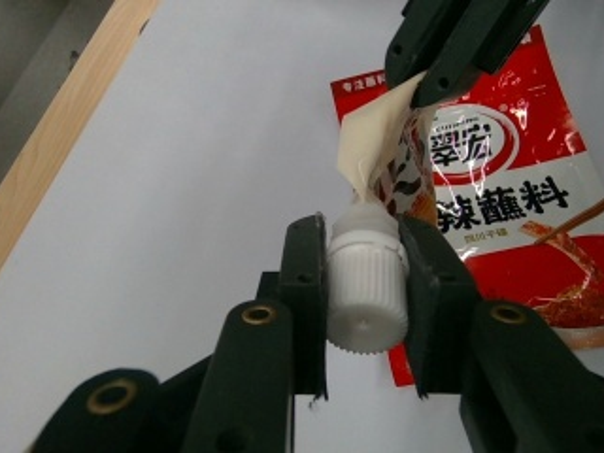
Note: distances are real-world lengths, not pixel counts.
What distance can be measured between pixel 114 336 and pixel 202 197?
12.6 cm

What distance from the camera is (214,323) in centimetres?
29.7

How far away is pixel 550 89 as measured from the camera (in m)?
0.280

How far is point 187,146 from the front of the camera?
0.357 m

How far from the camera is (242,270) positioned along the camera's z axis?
30.4cm

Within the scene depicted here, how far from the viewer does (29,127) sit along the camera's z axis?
132.4cm

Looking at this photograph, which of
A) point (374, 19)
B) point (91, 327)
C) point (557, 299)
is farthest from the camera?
point (374, 19)

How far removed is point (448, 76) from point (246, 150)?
0.242m

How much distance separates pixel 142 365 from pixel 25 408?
101 mm

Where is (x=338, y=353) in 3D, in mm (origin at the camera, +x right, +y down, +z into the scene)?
(24, 83, 267)

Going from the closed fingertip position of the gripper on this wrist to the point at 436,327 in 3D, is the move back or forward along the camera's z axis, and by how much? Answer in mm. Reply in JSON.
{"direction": "back", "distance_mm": 37}

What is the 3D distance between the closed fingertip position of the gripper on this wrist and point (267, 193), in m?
0.214

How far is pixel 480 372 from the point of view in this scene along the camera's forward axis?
0.232 ft

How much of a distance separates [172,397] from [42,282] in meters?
0.345

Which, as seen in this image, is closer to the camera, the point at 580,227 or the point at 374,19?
the point at 580,227

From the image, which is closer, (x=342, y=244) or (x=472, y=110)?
(x=342, y=244)

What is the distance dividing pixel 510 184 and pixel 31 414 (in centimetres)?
38.4

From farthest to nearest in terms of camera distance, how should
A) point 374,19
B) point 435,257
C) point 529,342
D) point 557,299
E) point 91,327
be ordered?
1. point 374,19
2. point 91,327
3. point 557,299
4. point 435,257
5. point 529,342

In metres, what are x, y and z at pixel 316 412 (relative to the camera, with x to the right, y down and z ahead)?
(0.009, 0.118, 0.259)

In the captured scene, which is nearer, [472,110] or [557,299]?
[557,299]

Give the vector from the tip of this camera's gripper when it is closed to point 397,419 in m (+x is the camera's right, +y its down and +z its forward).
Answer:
(0.044, 0.110, 0.132)

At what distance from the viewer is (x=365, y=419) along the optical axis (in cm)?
25.0

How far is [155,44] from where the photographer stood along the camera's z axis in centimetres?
40.9

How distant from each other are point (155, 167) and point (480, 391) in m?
0.337

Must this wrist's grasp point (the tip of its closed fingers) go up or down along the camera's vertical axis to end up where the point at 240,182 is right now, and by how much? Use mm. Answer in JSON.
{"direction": "up", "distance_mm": 43}

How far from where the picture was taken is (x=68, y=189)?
0.375 metres

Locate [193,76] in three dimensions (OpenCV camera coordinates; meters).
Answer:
(-0.100, -0.139, 0.382)
